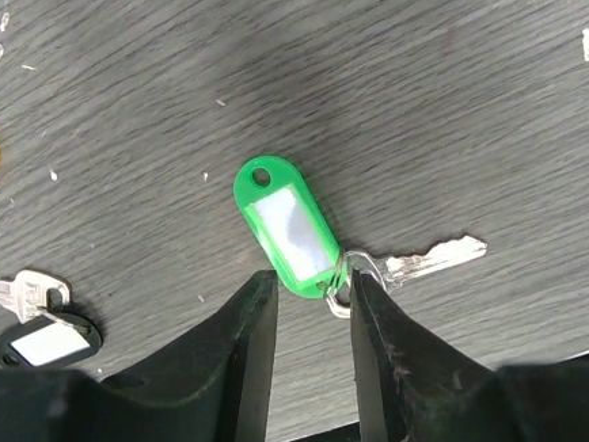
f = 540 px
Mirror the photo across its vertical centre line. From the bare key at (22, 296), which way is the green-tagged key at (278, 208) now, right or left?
left
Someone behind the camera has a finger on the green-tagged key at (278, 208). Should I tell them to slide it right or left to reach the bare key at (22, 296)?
left
